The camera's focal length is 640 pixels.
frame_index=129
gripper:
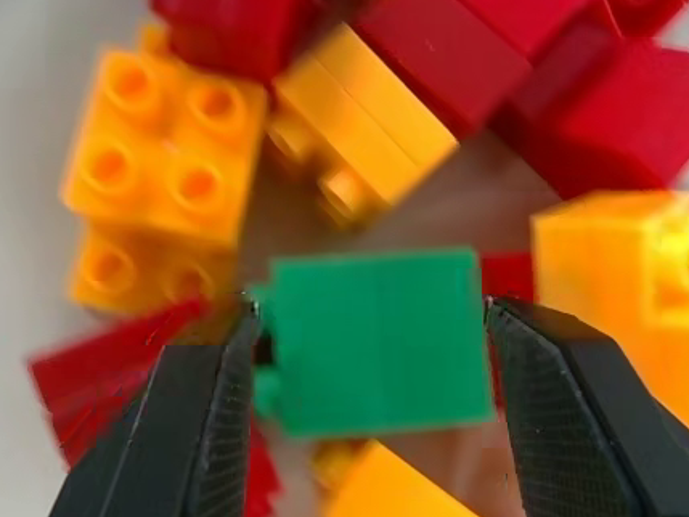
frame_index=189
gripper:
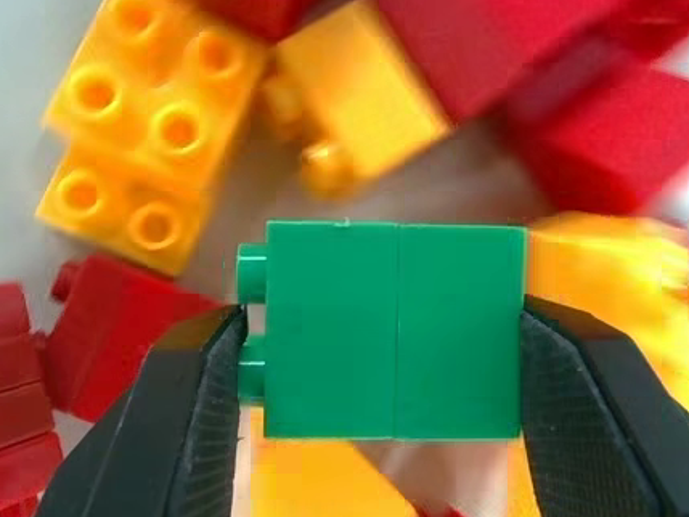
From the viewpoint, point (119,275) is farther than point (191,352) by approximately 4 centimetres.
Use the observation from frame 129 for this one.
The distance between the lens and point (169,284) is 12 centimetres.
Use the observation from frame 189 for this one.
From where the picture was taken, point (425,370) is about 9 centimetres away.
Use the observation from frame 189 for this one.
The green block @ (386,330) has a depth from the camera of 9 centimetres.
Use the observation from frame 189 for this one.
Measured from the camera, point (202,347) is 8 centimetres away.
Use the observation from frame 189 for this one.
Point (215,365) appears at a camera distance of 8 centimetres.
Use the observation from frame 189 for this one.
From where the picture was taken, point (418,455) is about 14 centimetres away.
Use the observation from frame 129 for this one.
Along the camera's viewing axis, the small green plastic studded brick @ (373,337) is 11 centimetres out.
